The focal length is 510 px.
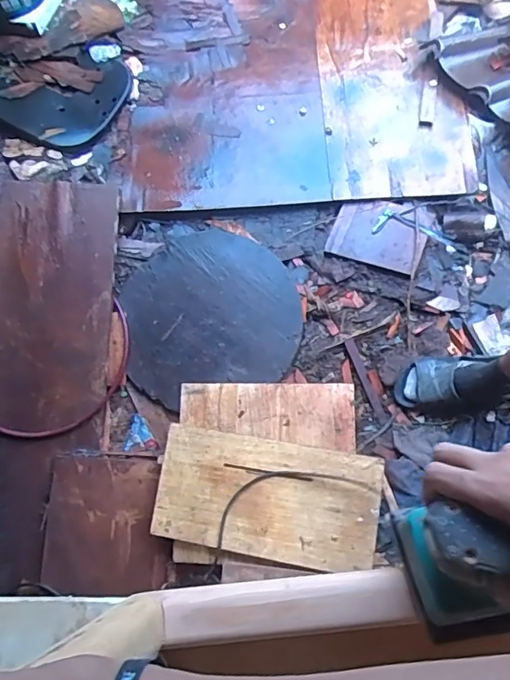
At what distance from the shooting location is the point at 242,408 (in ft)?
3.93

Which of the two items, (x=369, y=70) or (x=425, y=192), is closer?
(x=425, y=192)

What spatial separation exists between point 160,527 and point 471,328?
842mm

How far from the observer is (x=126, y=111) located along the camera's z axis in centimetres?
146.3

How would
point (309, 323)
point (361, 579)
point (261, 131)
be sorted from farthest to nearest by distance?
point (261, 131)
point (309, 323)
point (361, 579)

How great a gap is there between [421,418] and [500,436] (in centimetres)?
16.6

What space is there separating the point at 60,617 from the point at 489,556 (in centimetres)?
38.9

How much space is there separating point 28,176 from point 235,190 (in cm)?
54.6

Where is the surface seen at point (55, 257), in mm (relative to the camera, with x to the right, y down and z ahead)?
(-499, -205, 1281)

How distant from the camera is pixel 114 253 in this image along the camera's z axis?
4.252 feet

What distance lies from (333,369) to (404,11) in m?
1.14

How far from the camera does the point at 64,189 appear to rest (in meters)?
1.30

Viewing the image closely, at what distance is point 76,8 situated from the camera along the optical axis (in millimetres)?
1567

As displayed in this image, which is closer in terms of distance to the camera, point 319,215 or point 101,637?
point 101,637

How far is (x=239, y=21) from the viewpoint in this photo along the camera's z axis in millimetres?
1605

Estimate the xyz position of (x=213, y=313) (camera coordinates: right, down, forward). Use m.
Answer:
(-0.102, -0.066, 1.271)

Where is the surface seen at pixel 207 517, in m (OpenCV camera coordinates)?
(-0.105, 0.390, 1.127)

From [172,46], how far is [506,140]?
3.337 ft

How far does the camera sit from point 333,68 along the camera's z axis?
146.6 centimetres

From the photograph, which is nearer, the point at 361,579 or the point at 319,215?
the point at 361,579

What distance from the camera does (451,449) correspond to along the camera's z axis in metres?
0.39

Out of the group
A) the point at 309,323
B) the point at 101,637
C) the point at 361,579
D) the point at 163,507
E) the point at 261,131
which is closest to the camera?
the point at 101,637

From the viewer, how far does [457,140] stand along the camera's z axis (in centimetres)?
133.6
